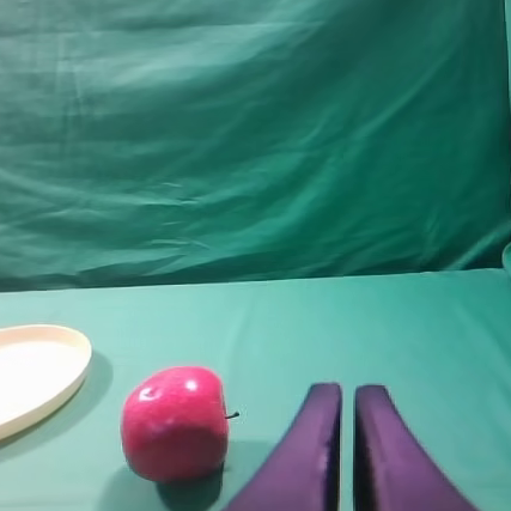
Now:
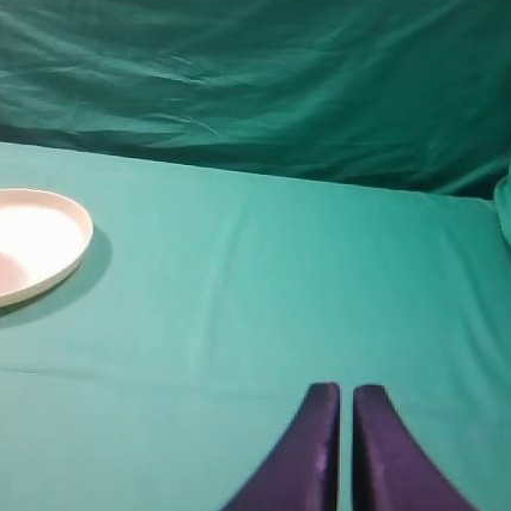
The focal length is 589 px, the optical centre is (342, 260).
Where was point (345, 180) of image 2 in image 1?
[348, 274]
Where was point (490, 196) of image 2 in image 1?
[499, 265]
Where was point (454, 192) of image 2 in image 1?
[461, 267]
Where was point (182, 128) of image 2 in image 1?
[180, 251]
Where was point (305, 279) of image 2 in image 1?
[319, 368]
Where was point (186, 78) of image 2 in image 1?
[177, 201]
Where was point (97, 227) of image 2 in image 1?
[96, 351]
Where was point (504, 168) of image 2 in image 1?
[506, 235]
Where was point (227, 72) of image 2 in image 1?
[217, 187]
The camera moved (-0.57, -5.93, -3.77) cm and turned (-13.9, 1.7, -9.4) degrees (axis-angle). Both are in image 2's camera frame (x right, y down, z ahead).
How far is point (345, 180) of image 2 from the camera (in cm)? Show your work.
In image 1: (348, 274)
Lens distortion: small
Without the rotation = (348, 274) rotated by (13.9, -1.7, 9.4) degrees = (340, 129)
Disparity in y = 129 - 180 = -51 px
Pixels from centre = 129 - 260 = -131 px
Depth = (focal length * move down - pixels from centre * move ahead) / disparity = (589 * (-5.93) - (-131) * (-3.77)) / (-51) = (-3492.77 - 493.87) / (-51) = -3986.64 / (-51) = 78.2 cm
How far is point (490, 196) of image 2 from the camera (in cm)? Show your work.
In image 1: (499, 265)
Lens distortion: small
Without the rotation = (499, 265) rotated by (13.9, -1.7, 9.4) degrees = (493, 146)
Disparity in y = 146 - 196 = -50 px
Pixels from centre = 146 - 260 = -114 px
Depth = (focal length * move down - pixels from centre * move ahead) / disparity = (589 * (-5.93) - (-114) * (-3.77)) / (-50) = (-3492.77 - 429.78) / (-50) = -3922.55 / (-50) = 78.5 cm
